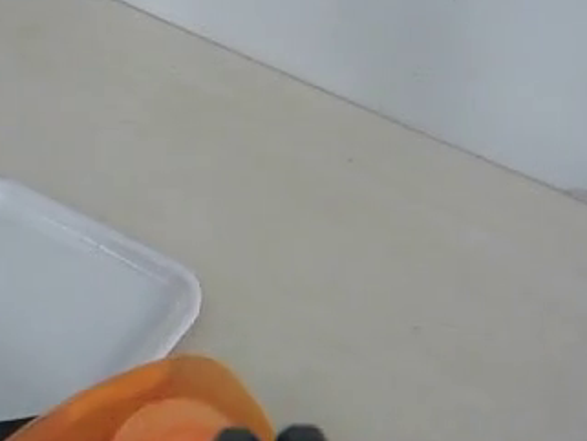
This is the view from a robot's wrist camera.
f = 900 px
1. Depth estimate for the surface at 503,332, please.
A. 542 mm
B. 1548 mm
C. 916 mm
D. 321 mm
A
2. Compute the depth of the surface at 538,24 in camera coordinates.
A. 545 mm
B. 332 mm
A
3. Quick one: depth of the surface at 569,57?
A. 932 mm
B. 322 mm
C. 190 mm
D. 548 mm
D
